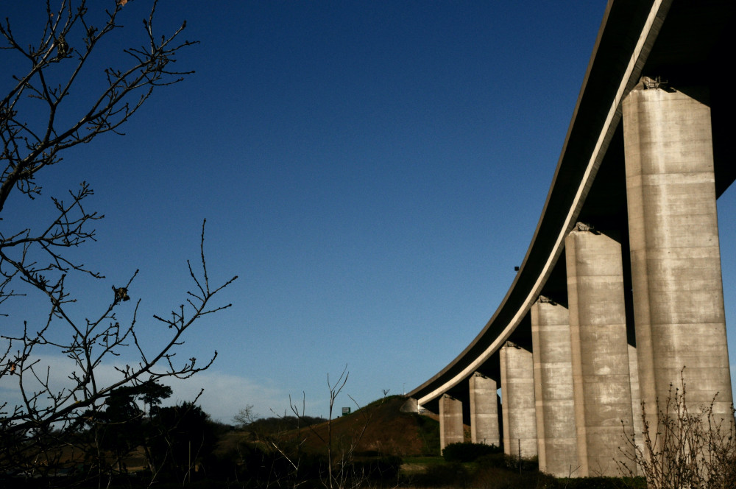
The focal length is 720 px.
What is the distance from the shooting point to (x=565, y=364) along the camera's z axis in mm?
40312

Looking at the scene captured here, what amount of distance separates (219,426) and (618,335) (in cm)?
2586

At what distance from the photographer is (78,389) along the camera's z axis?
5.06 m

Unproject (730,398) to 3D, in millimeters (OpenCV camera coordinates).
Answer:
(9427, 4010, 18766)

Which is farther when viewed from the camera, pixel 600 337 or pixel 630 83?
pixel 600 337

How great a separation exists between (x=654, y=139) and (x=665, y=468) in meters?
8.83

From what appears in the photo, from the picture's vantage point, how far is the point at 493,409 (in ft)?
230

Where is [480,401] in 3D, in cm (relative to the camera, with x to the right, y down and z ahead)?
(1100, 1530, 7025)

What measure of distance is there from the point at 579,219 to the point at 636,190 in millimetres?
11581

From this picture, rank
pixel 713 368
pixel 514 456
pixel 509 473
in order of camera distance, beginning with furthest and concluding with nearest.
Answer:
pixel 514 456 > pixel 509 473 > pixel 713 368

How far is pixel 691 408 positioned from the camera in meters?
18.6

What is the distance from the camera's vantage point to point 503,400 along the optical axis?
54531 millimetres

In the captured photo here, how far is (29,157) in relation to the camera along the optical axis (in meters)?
4.75

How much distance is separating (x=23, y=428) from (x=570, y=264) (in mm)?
29136

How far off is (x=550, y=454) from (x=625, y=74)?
2432cm

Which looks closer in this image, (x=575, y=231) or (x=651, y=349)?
(x=651, y=349)

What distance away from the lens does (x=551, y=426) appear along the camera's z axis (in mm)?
39375

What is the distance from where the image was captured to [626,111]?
68.5 feet

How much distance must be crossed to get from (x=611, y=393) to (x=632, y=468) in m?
3.02

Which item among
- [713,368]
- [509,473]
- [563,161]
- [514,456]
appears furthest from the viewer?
[514,456]

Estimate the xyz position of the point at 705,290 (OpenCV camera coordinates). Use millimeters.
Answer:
(8966, 1222, 19172)

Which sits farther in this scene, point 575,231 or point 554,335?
point 554,335

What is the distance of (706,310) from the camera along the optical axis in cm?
1912
